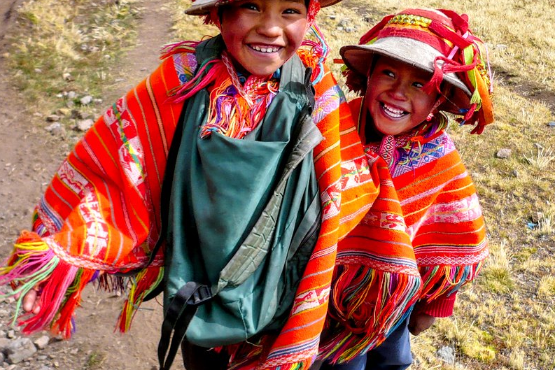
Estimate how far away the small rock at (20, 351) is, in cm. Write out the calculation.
Endpoints: (5, 359), (36, 348)
Real span ≈ 20.0 cm
Span in pixels = √((36 − 5)² + (359 − 348)²) = 33 px
Focal length ≈ 550 px
Depth = focal length × real span / span in pixels = 550 × 20.0 / 33 = 333.3 cm
